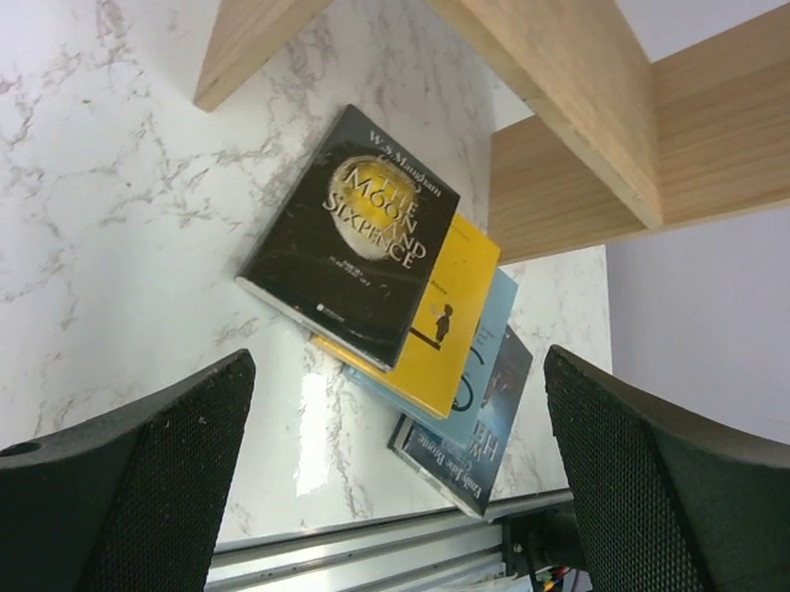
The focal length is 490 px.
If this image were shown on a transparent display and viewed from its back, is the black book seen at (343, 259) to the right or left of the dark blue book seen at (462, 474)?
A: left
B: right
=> B
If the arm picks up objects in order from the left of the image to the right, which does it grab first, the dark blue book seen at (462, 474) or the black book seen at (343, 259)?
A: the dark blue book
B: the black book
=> B
